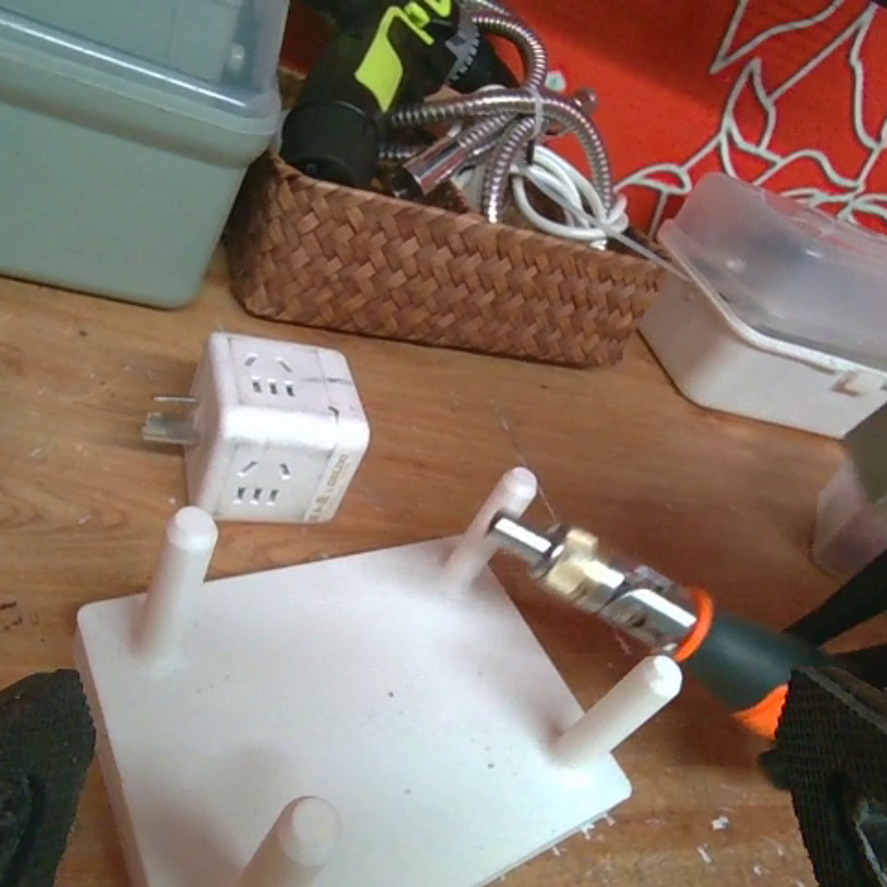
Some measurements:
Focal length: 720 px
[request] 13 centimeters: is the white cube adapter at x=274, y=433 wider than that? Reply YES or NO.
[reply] NO.
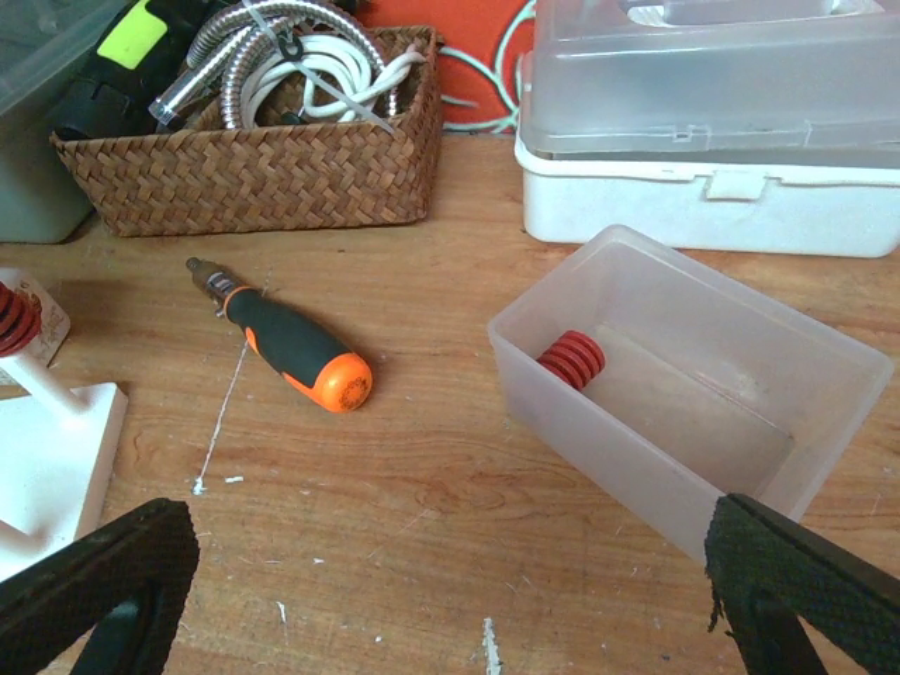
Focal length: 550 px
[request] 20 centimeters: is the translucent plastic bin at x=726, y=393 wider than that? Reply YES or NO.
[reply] NO.
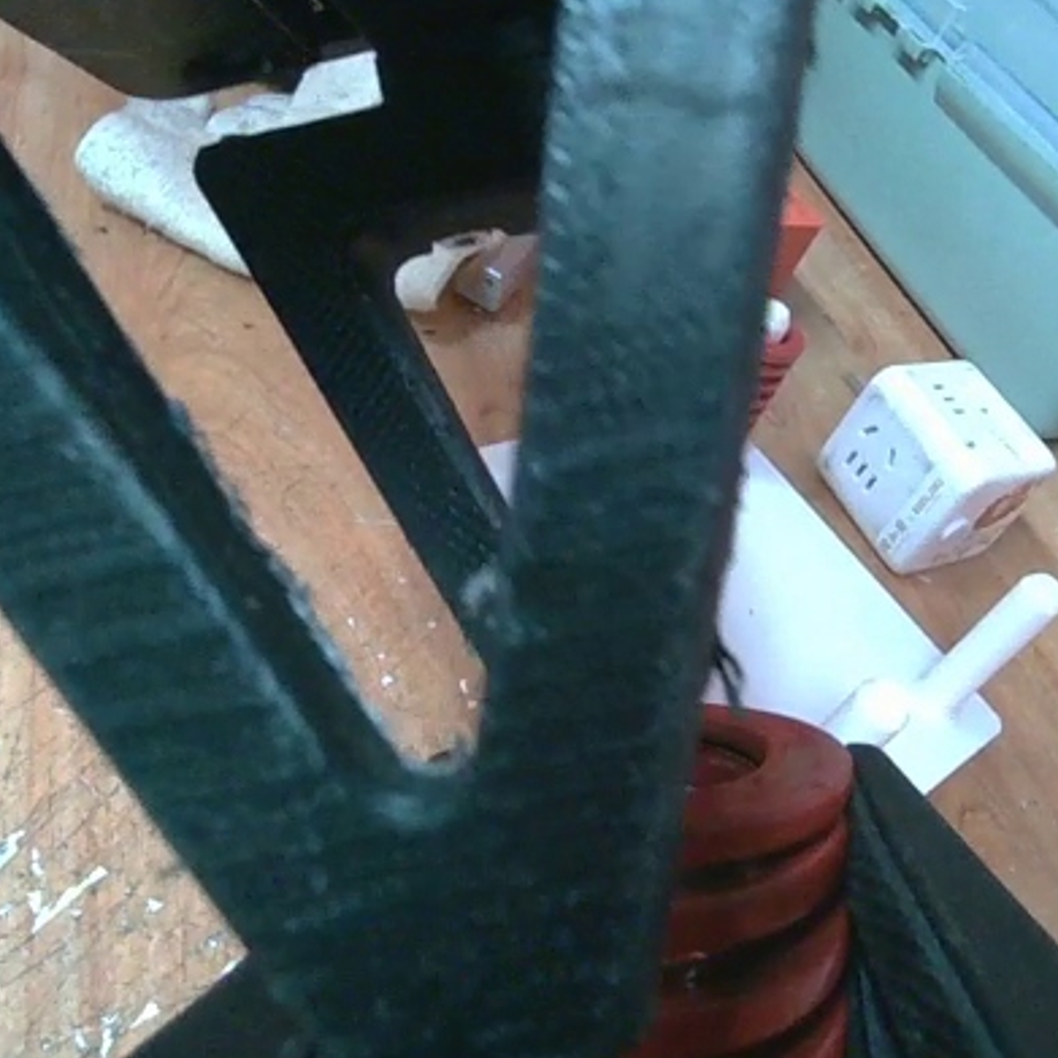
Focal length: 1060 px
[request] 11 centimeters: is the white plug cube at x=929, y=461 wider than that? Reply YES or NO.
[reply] NO.
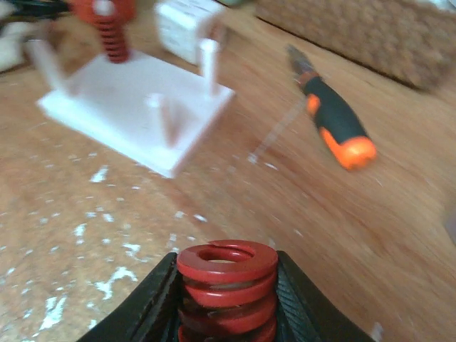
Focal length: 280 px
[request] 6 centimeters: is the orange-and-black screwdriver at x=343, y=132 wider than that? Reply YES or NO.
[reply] NO.
